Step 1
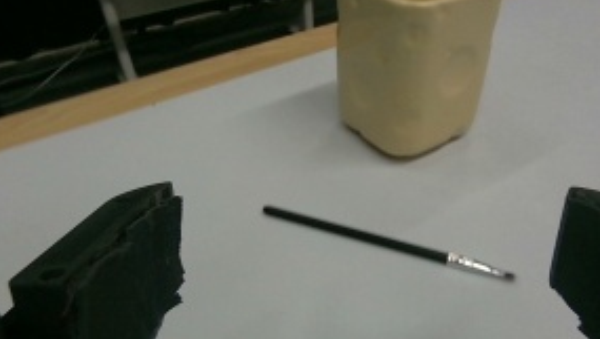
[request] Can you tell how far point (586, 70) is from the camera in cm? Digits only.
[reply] 41.0
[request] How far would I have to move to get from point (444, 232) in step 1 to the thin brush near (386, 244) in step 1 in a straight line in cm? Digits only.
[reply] 3.8
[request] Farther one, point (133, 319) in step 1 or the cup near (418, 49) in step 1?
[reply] cup near (418, 49) in step 1
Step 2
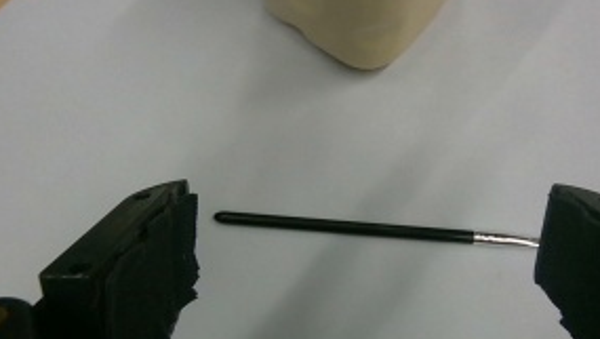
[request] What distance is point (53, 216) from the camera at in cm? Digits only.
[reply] 22.2
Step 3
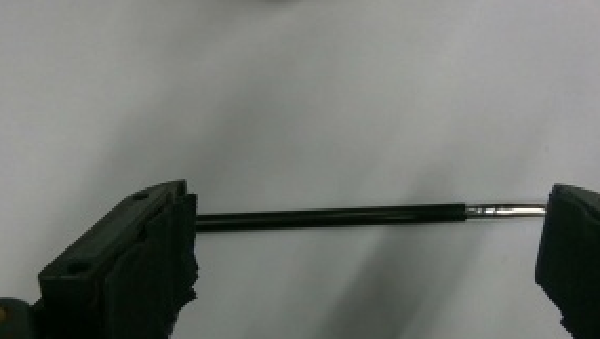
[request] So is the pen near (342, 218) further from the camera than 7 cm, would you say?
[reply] yes
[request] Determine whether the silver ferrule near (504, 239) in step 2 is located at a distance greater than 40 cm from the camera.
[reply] no
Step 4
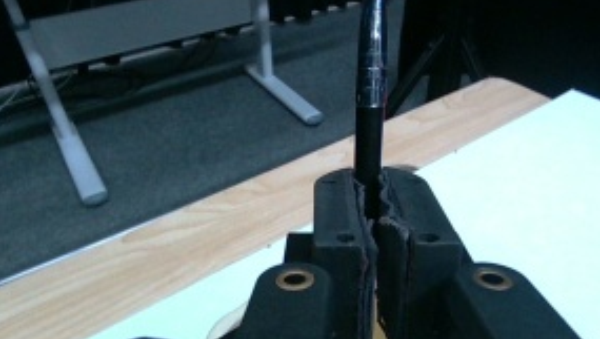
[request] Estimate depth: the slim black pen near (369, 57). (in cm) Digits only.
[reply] 10.1
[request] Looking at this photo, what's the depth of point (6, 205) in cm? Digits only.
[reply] 134.0
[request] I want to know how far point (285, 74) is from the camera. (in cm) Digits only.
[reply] 190.7
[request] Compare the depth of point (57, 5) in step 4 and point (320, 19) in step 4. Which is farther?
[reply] point (320, 19) in step 4
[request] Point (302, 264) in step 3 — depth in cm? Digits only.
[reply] 14.8
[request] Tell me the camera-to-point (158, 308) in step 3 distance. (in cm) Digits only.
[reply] 8.1
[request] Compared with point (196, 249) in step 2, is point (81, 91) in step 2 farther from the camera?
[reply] yes
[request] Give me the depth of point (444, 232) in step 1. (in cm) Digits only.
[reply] 26.6
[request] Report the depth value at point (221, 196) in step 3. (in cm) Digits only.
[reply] 15.4
